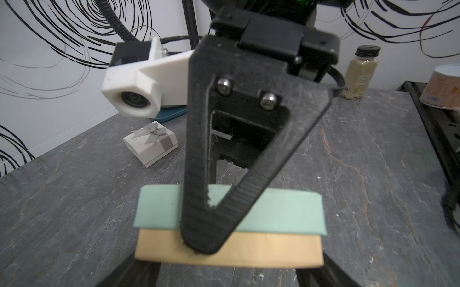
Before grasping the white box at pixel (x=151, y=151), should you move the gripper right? No.
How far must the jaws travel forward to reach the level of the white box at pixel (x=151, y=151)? Approx. 200 millimetres.
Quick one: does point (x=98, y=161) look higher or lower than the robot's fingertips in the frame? Higher.
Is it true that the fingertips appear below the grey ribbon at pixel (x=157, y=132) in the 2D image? Yes.
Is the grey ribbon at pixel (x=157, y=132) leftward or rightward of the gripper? Left.
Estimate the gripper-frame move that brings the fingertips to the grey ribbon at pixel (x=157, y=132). Left 142 millimetres; down 37 millimetres; forward 235 millimetres.
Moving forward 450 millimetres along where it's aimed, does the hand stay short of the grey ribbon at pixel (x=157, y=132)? No.
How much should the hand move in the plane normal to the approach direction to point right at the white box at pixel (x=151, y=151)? Left 144 millimetres; down 59 millimetres.
